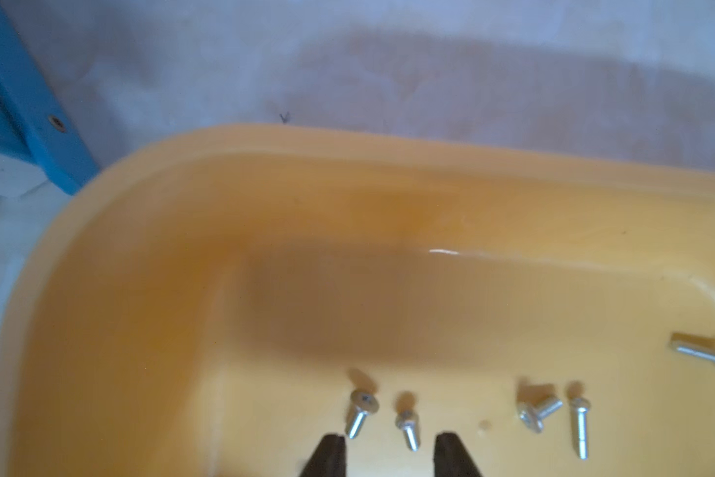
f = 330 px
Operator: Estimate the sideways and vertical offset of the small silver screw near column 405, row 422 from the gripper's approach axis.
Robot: Right 7 millimeters and down 20 millimeters
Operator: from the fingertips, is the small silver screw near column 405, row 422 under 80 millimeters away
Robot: Yep
